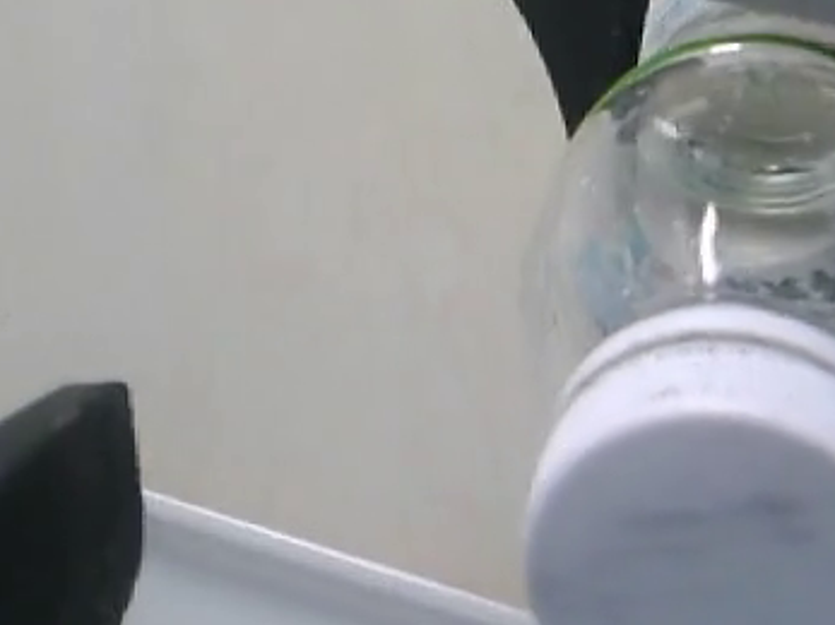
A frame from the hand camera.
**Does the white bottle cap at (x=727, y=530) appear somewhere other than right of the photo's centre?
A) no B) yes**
A) no

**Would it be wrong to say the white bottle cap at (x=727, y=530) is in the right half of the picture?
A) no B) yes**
A) no

